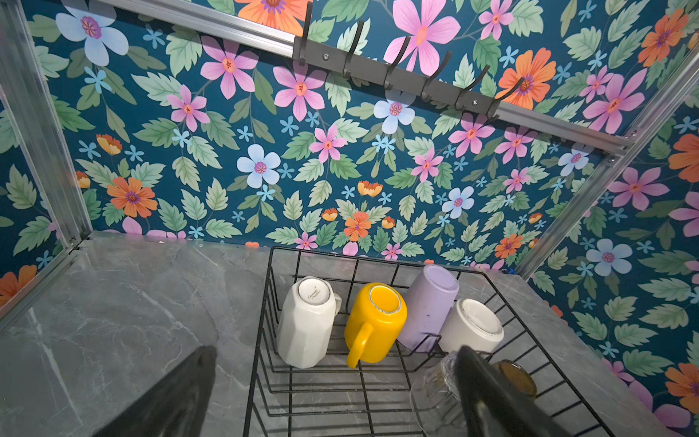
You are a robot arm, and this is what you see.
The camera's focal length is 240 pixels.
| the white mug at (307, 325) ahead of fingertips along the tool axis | 0.17 metres. |
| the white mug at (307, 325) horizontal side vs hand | Left. |
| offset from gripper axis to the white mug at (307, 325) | 0.03 metres left; 0.17 metres down. |
